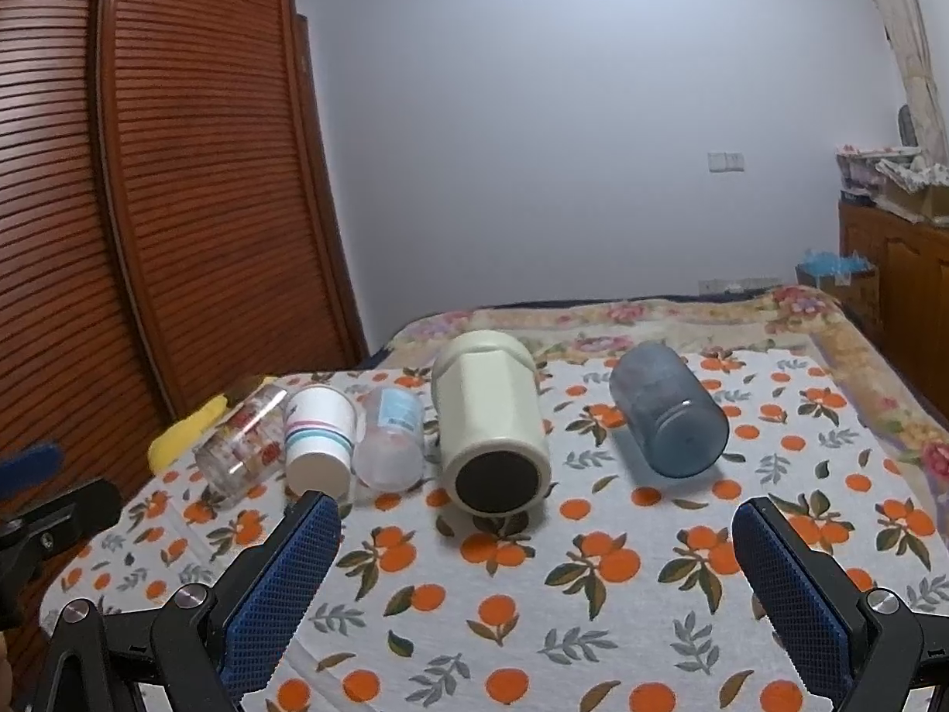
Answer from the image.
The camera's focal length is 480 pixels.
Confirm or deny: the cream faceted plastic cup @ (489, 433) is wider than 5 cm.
Yep.

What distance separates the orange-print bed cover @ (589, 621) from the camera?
22.4 cm.

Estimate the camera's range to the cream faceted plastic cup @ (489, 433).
28.6 cm.

